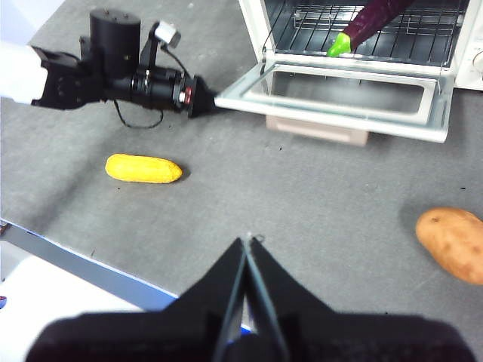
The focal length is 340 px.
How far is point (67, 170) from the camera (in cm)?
62.8
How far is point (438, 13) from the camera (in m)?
0.527
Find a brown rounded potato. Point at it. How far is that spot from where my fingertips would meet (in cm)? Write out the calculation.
Where the fingertips would meet: pixel (247, 245), depth ≈ 13.4 cm
Brown rounded potato: pixel (453, 243), depth ≈ 35.6 cm
Forward = object depth - fingertip depth = 35.6 - 13.4 = 22.2 cm
Right of the fingertips ≈ 21.4 cm
Down from the fingertips ≈ 4.0 cm
Straight-line distance = √(forward² + right² + down²) = √(22.2² + 21.4² + 4.0²) = 31.1 cm
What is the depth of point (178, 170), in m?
0.536
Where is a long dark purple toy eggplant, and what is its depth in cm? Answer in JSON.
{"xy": [373, 23], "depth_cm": 44.2}
